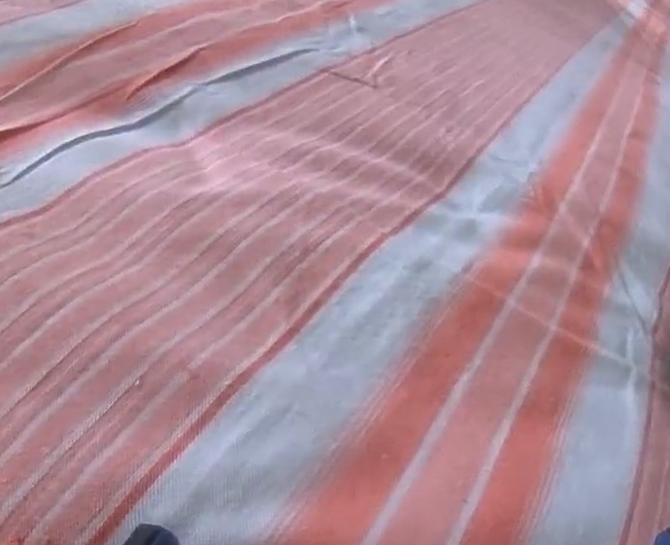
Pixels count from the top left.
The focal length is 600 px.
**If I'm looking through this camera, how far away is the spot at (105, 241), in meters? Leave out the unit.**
0.161

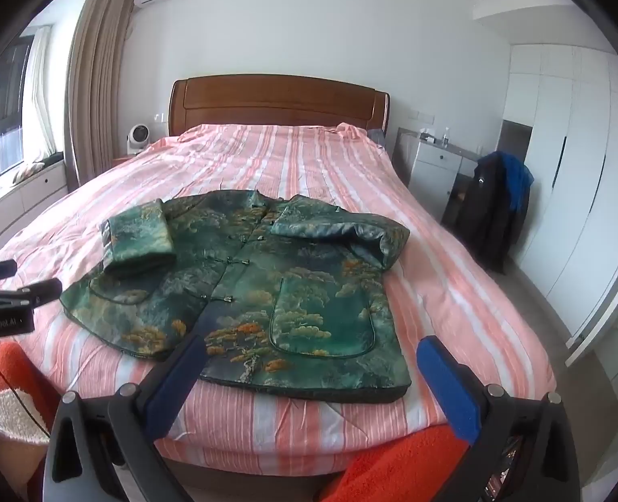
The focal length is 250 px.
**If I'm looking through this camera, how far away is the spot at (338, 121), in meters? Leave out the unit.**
1.874

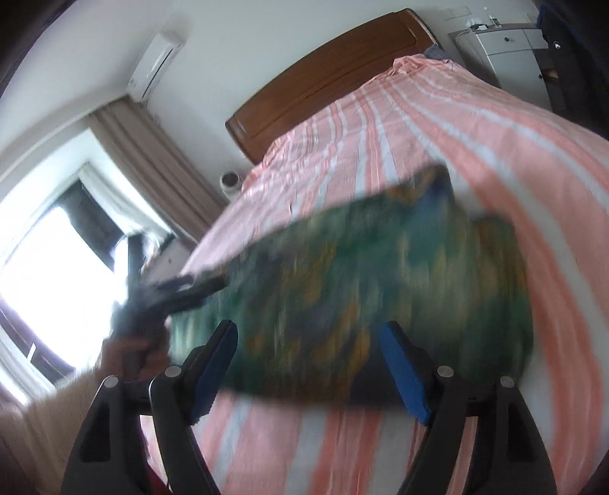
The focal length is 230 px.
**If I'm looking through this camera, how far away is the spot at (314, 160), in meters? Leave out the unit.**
0.953

